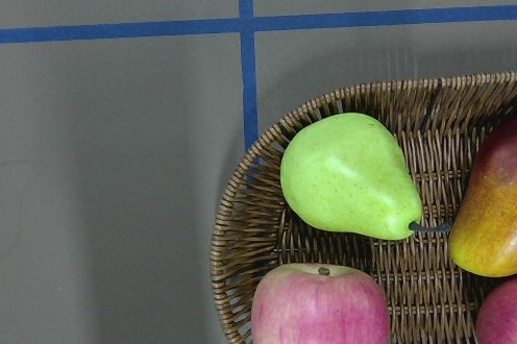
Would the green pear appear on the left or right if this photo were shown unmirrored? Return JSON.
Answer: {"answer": "right"}
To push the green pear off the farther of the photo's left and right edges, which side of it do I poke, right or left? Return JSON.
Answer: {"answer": "right"}
